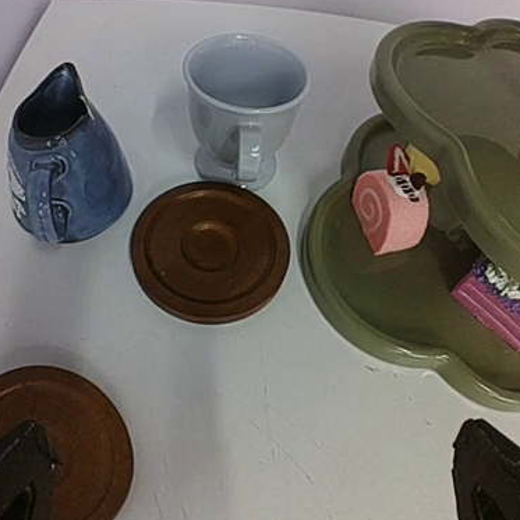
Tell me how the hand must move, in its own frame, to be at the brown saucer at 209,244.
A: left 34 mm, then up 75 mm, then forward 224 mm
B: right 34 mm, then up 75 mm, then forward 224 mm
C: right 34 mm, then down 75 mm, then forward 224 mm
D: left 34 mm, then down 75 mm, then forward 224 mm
D
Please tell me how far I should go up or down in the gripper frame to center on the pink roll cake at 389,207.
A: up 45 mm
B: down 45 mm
B
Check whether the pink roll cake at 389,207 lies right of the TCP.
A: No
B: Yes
B
